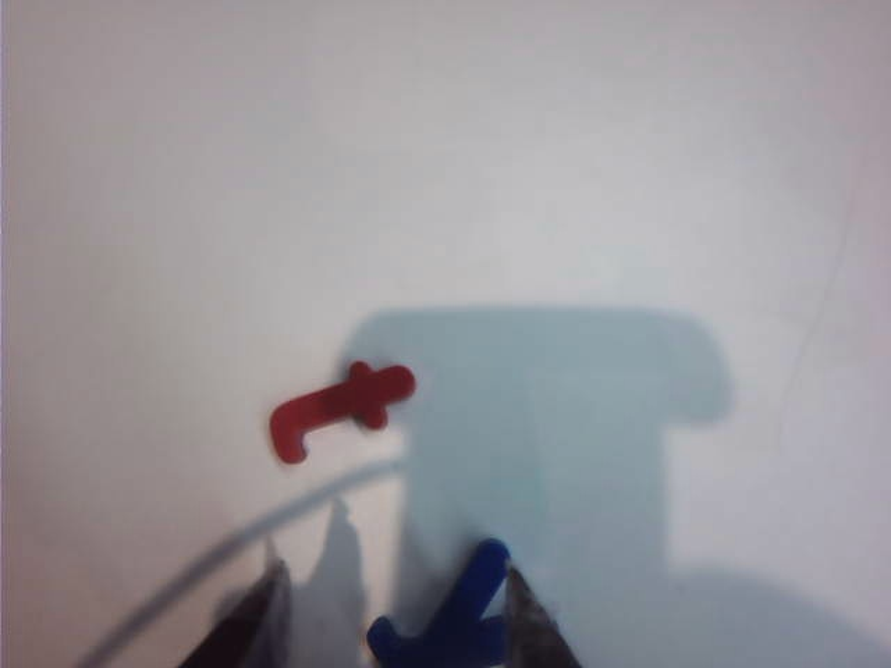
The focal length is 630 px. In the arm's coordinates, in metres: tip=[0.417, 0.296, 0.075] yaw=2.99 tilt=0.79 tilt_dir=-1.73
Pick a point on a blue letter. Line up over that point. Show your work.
Blue letter: pixel (442, 619)
Where the gripper would land: (411, 554)
Gap right in the image ≈ 0.007 m
Gap up in the image ≈ -0.011 m
Image right, in the arm's axes = (cos(yaw), sin(yaw)) = (cos(2.99), sin(2.99)) = (-0.989, 0.151)
Image up, in the arm's axes = (-sin(yaw), cos(yaw)) = (-0.151, -0.989)
Move = gap right * image right + gap up * image up = 0.007 * (-0.989, 0.151) + (-0.011) * (-0.151, -0.989) = (-0.005, 0.012) m
Target = tip + move = (0.417, 0.296) + (-0.005, 0.012) = (0.412, 0.308) m
Distance to move = sqrt((-0.005)^2 + 0.012^2) = 0.013 m
Lined up already (within 0.02 m)? 0.013 < 0.02, so yes
